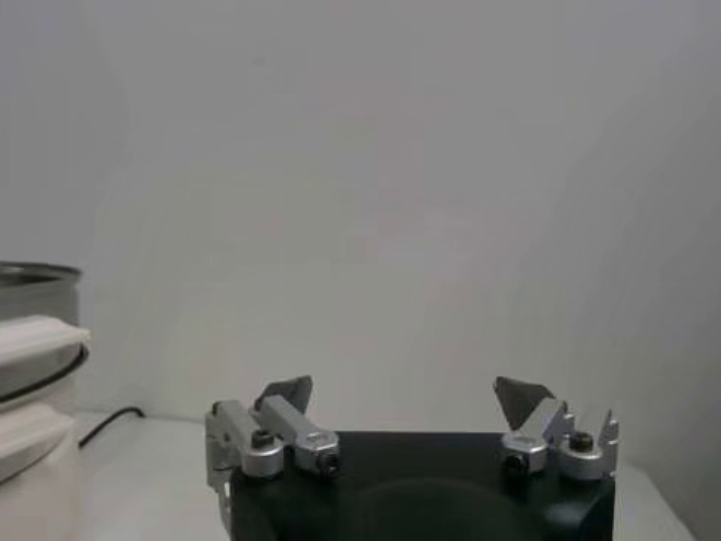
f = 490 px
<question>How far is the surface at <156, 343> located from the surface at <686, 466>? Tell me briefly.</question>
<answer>Close to 655 mm.</answer>
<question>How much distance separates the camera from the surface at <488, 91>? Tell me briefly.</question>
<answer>Its depth is about 531 mm.</answer>
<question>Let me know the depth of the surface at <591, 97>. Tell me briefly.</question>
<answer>That's 506 mm.</answer>
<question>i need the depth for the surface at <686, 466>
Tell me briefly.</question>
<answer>Around 514 mm.</answer>
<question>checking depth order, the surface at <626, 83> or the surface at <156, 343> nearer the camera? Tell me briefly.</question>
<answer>The surface at <626, 83> is closer to the camera.</answer>
